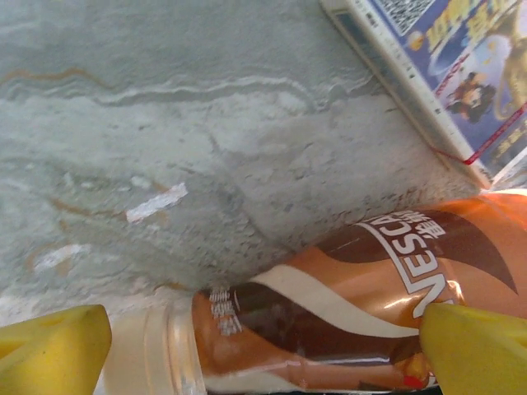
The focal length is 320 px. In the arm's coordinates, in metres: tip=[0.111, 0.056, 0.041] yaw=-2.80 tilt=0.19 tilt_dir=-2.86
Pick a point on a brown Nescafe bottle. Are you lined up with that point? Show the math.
Brown Nescafe bottle: at (346, 288)
Where the gripper would land: (267, 315)
Offset right in the image ≈ 0.023 m
Offset up in the image ≈ 0.008 m
Image right, in the arm's axes = (cos(yaw), sin(yaw)) = (cos(-2.80), sin(-2.80)) = (-0.942, -0.335)
Image up, in the arm's axes = (-sin(yaw), cos(yaw)) = (0.335, -0.942)
Move = offset right × image right + offset up × image up = 0.023 × (-0.942, -0.335) + 0.008 × (0.335, -0.942) = (-0.019, -0.015) m
Goal = tip + move = (0.111, 0.056) + (-0.019, -0.015) = (0.092, 0.041) m
Distance to move = √((-0.019)² + (-0.015)²) = 0.024 m
Lined up (within 0.02 m)? 0.024 ≥ 0.02, so no
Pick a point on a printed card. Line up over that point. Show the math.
Printed card: at (436, 58)
Where the gripper would land: (267, 315)
Offset right in the image ≈ 0.052 m
Offset up in the image ≈ 0.069 m
Image right, in the arm's axes = (cos(yaw), sin(yaw)) = (cos(-2.80), sin(-2.80)) = (-0.942, -0.335)
Image up, in the arm's axes = (-sin(yaw), cos(yaw)) = (0.335, -0.942)
Move = offset right × image right + offset up × image up = 0.052 × (-0.942, -0.335) + 0.069 × (0.335, -0.942) = (-0.026, -0.082) m
Goal = tip + move = (0.111, 0.056) + (-0.026, -0.082) = (0.085, -0.026) m
Distance to move = √((-0.026)² + (-0.082)²) = 0.086 m
Lined up already (within 0.02 m)? 0.086 ≥ 0.02, so no
